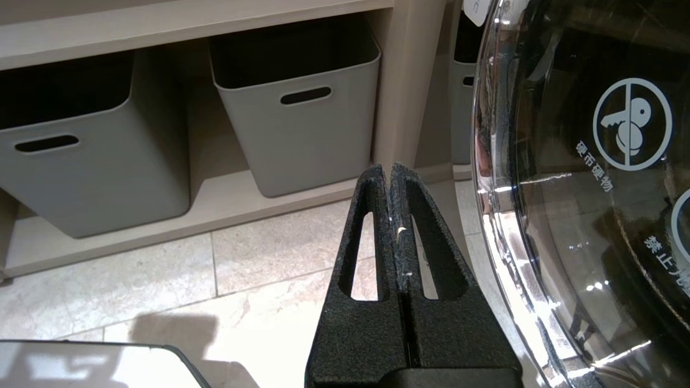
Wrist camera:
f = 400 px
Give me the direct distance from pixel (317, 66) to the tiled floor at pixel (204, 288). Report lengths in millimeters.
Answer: 474 mm
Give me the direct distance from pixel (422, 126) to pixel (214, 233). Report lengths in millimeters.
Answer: 456 mm
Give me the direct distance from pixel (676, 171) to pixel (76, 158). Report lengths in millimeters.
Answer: 686 mm
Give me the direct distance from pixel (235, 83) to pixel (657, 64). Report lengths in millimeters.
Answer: 673 mm
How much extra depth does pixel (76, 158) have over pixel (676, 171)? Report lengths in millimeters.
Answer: 392 mm
